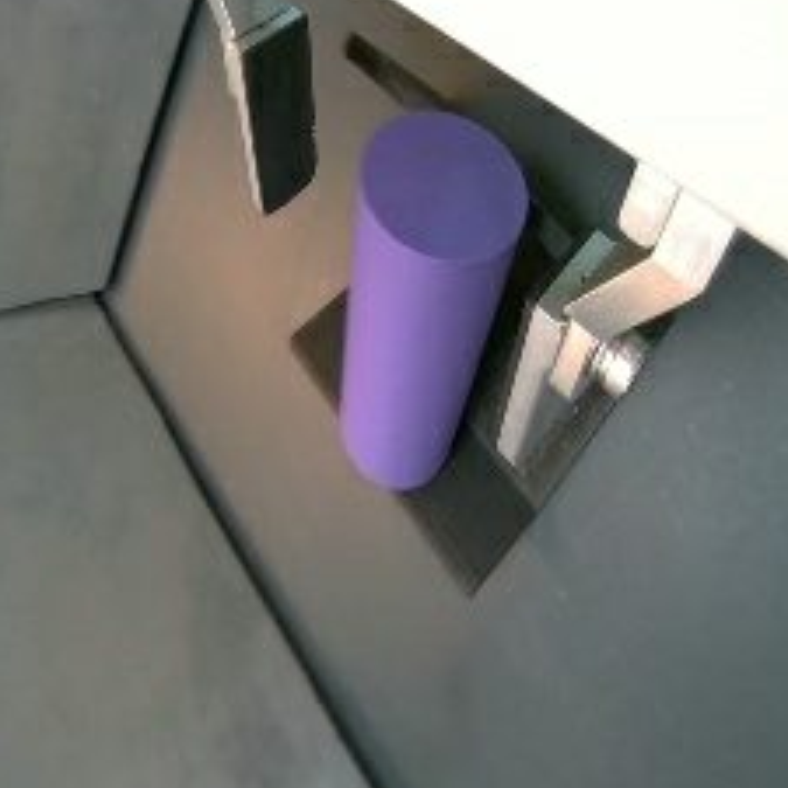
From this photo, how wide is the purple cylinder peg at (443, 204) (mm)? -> ~44 millimetres.
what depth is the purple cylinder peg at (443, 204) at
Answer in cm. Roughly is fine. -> ~15 centimetres.
